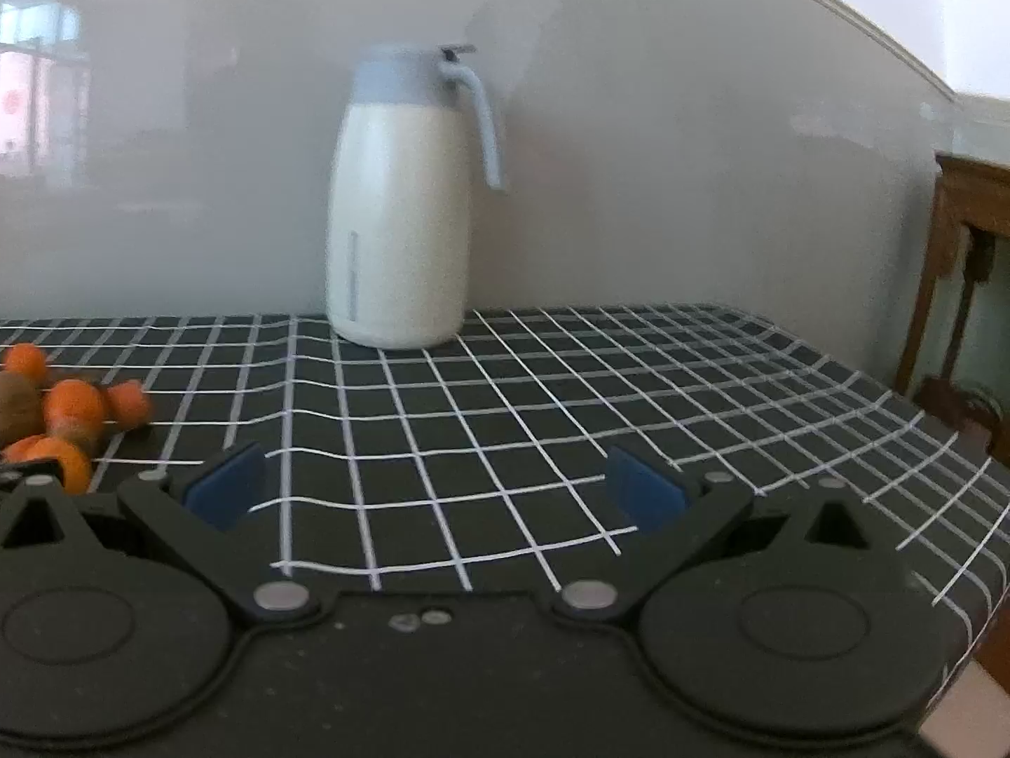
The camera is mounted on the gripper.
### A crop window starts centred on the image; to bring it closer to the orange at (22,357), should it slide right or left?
left

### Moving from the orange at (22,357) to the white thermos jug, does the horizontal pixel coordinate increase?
yes

